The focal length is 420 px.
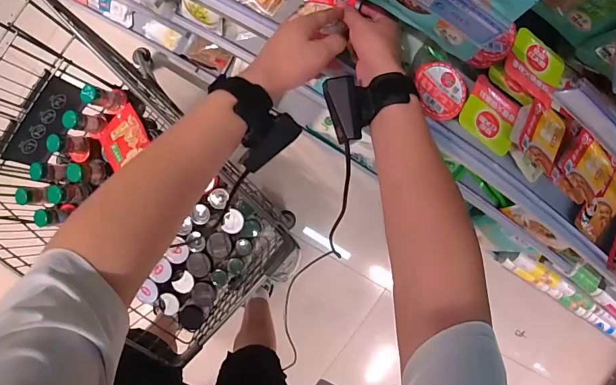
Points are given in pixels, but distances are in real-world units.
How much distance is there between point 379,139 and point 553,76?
0.30m

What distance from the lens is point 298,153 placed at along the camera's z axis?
1.43 m

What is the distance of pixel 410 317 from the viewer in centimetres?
34.5

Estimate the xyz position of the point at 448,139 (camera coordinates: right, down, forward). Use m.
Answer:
(0.197, -0.072, 0.556)

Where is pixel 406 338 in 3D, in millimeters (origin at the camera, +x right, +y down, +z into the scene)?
(88, 126, 340)

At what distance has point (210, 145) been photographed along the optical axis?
33.3 centimetres

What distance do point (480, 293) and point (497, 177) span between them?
302 millimetres

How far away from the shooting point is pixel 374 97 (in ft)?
1.39

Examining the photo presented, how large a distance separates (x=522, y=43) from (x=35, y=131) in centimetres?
92.3

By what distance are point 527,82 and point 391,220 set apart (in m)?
0.28

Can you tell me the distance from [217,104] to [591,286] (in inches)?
51.04

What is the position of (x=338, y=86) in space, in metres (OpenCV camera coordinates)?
(0.032, -0.109, 0.422)

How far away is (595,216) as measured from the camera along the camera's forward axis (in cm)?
57.1

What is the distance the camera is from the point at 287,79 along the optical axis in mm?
384

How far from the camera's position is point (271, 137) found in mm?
408

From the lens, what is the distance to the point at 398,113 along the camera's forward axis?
1.323 ft

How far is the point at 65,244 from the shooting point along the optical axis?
27.2 cm
